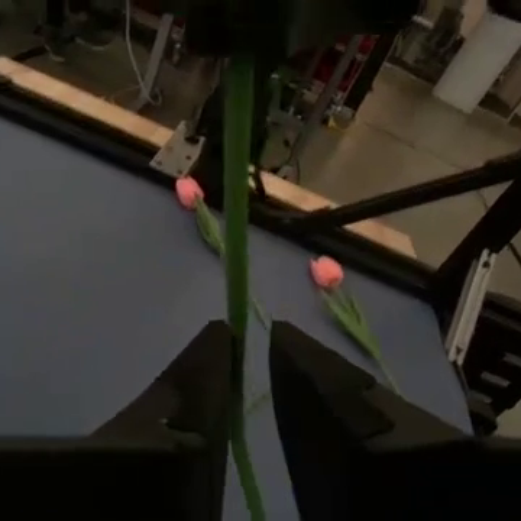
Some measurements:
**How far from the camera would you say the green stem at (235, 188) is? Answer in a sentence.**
Looking through the camera, the green stem at (235, 188) is about 0.093 m away.

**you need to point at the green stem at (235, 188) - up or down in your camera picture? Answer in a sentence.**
To point straight at the green stem at (235, 188), the robot's hand shifts in its camera picture up.

